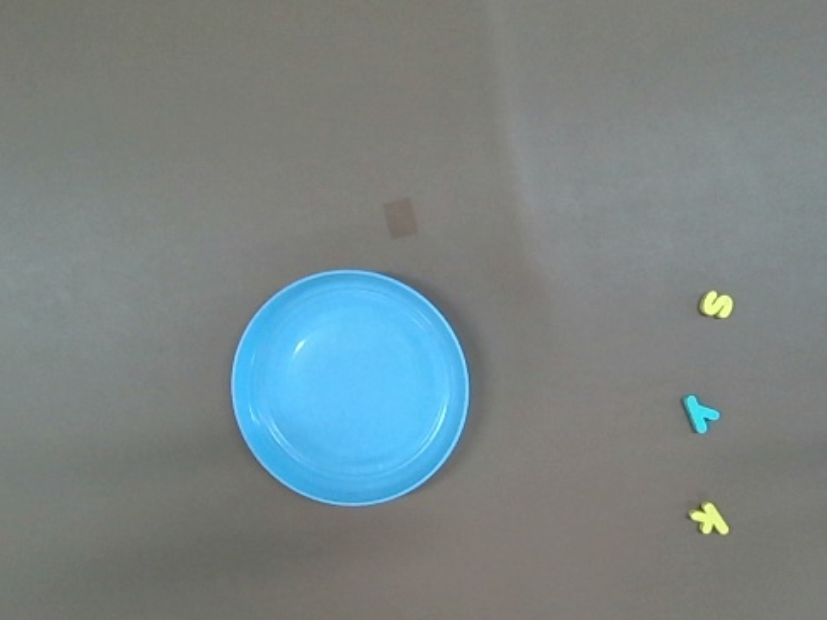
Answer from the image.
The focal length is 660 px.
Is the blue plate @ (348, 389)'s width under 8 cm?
No

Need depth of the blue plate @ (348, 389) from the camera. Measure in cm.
Close to 56.6 cm.

